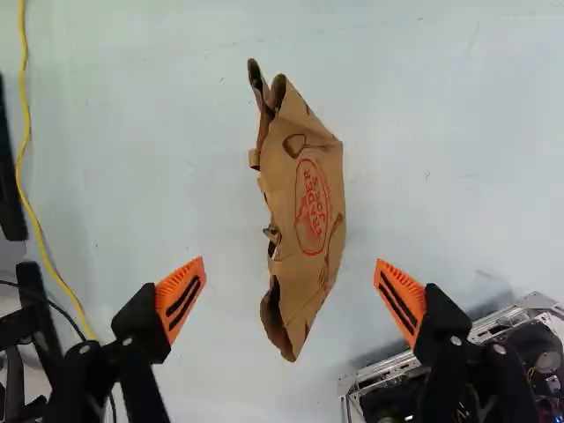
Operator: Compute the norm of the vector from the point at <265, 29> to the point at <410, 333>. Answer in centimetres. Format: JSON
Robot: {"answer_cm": 67.4}
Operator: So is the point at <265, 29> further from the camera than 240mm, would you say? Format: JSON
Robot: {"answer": true}
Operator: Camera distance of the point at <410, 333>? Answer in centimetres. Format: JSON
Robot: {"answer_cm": 12.8}
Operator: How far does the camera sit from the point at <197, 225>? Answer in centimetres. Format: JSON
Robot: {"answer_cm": 62.5}
